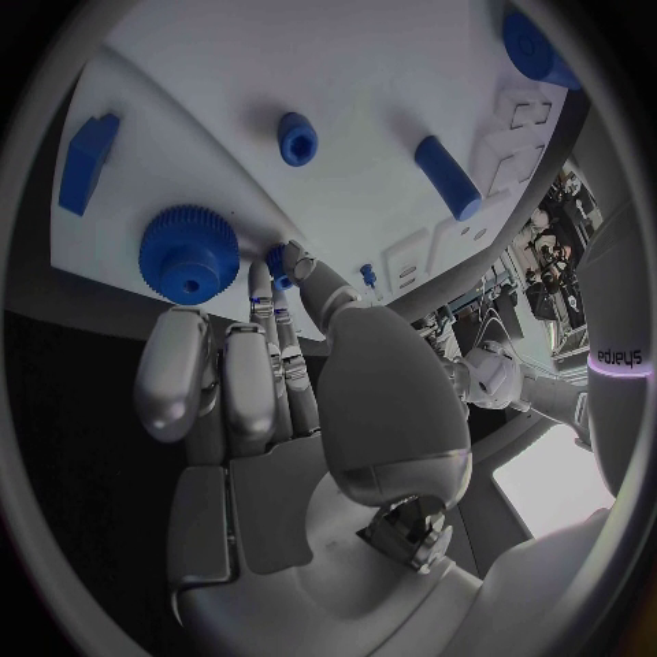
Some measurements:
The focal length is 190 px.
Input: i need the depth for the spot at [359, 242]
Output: approximately 0.150 meters
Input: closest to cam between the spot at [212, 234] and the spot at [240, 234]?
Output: the spot at [212, 234]
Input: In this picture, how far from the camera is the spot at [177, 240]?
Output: approximately 0.071 meters
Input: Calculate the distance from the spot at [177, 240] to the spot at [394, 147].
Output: approximately 0.116 meters
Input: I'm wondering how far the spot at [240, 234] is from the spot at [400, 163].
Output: approximately 0.100 meters
